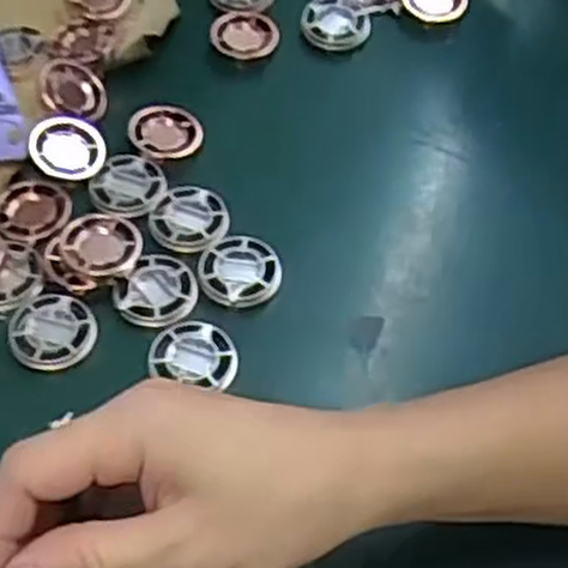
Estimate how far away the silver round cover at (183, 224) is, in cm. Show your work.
Edges: (147, 221), (230, 221)
Actual span ~ 4.2 cm
Span in the image = 230 - 147 = 83 px
Focal length ~ 930 px
Distance from the camera = focal length * actual span / span in the image = 930 * 4.2 / 83 = 47.1 cm
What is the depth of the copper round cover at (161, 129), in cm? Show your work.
Edges: (127, 133), (204, 134)
Actual span ~ 4.2 cm
Span in the image = sqrt((204 - 127)**2 + (134 - 133)**2) = 77 px
Distance from the camera = focal length * actual span / span in the image = 930 * 4.2 / 77 = 50.7 cm
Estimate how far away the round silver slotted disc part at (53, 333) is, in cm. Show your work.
Edges: (7, 332), (98, 332)
Actual span ~ 4.3 cm
Span in the image = 98 - 7 = 91 px
Distance from the camera = focal length * actual span / span in the image = 930 * 4.3 / 91 = 43.9 cm
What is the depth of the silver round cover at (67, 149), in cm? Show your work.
Edges: (27, 149), (107, 149)
Actual span ~ 4.2 cm
Span in the image = 107 - 27 = 80 px
Distance from the camera = focal length * actual span / span in the image = 930 * 4.2 / 80 = 48.8 cm
